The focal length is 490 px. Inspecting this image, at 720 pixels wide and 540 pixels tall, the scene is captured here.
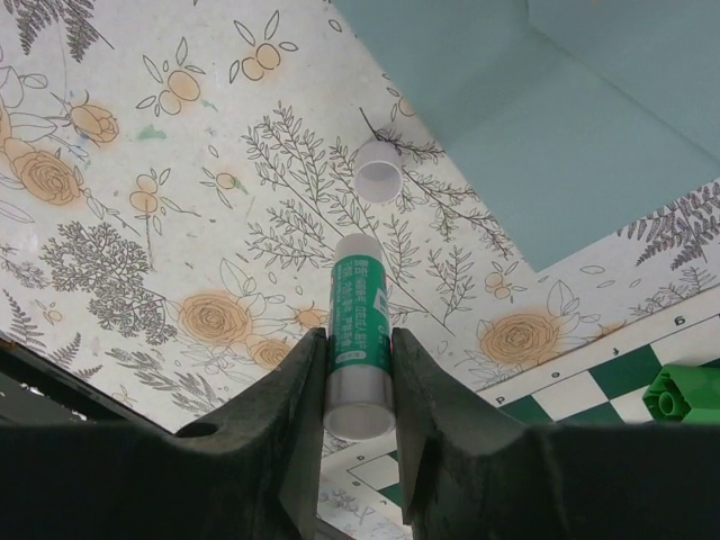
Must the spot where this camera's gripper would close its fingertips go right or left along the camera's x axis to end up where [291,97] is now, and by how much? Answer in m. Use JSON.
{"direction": "left", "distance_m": 0.027}

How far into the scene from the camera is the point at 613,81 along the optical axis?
0.621 ft

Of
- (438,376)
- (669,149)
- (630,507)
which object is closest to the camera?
(630,507)

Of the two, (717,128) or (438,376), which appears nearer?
(438,376)

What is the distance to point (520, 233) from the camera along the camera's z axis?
0.767 feet

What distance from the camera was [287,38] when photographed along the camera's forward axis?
0.18m

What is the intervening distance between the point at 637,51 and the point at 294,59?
130mm

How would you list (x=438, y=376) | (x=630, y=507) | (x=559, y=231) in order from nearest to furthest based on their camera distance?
(x=630, y=507), (x=438, y=376), (x=559, y=231)

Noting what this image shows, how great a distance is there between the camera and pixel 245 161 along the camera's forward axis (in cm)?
21.4

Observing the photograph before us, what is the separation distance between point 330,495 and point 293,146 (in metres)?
0.29

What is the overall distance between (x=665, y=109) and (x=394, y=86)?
11.0 cm

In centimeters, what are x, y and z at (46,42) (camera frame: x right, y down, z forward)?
(-12.0, -8.7, 18.6)

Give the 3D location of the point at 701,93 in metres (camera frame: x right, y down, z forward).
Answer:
(0.135, -0.070, 0.191)

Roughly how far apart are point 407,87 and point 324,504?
1.112 ft

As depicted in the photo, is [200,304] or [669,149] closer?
[669,149]

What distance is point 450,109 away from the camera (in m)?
0.20

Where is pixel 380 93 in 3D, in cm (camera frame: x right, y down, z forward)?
(0.8, -7.1, 19.6)

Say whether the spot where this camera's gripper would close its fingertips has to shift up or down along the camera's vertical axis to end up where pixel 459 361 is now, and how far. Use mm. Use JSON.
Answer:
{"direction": "down", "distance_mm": 35}

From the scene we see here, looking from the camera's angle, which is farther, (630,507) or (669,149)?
(669,149)

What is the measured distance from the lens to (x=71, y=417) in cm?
32.9

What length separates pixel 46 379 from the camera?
313mm

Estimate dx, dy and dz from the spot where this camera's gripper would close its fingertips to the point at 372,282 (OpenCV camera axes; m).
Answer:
(0.004, -0.016, 0.010)

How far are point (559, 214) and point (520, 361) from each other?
0.10m

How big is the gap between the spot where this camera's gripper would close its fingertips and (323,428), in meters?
0.03

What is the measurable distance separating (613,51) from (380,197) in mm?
105

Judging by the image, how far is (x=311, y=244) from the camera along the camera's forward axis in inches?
9.45

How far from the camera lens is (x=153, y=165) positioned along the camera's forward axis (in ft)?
0.71
